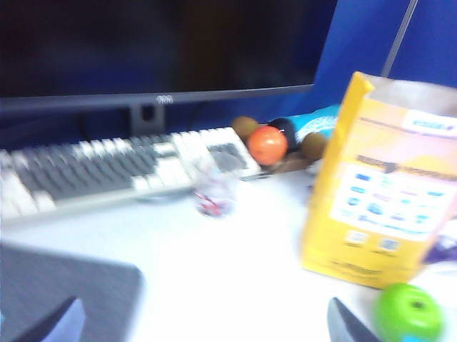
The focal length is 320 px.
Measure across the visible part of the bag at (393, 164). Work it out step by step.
True size ≈ 29.0 cm
Edge pixels: (364, 286), (413, 82)
Apparent size = √((413 − 364)² + (286 − 82)²) = 210 px
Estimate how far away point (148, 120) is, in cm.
64.0
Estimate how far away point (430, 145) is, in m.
0.34
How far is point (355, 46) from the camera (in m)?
0.80
